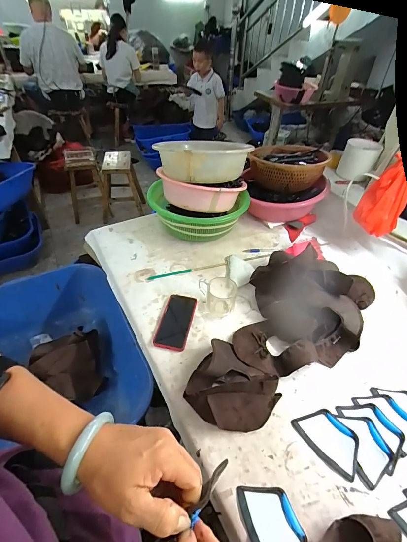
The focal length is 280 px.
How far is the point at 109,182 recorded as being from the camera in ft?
6.759

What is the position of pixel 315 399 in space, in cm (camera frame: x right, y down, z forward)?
(23.4, 26.9, 58.3)

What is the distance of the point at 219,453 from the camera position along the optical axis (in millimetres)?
504

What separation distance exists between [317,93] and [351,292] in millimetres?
2004

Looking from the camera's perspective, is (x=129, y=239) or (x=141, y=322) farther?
(x=129, y=239)

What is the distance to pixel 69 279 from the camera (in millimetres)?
948

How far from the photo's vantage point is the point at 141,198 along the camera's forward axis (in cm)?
259.7

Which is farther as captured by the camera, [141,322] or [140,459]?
[141,322]

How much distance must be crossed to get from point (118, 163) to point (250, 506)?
1.987 metres

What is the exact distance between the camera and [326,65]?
2.076m

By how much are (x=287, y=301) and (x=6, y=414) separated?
1.901ft

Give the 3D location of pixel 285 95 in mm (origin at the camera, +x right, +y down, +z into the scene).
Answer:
(617, -1329, 2110)

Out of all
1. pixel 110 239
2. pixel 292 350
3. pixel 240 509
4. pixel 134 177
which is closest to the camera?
pixel 240 509

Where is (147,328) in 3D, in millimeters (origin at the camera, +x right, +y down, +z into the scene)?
(-138, 141, 687)

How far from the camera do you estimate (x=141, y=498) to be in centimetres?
23.0

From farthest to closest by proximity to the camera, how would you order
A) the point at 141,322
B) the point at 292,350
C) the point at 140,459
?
the point at 141,322, the point at 292,350, the point at 140,459

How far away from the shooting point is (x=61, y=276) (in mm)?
937

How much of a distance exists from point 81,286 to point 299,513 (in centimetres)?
84.3

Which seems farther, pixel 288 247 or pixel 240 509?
pixel 288 247

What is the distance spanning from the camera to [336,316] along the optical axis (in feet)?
2.196

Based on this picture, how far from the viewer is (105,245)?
0.920m

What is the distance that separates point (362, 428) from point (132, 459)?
1.589 feet

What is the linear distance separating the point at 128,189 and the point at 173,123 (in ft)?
2.364
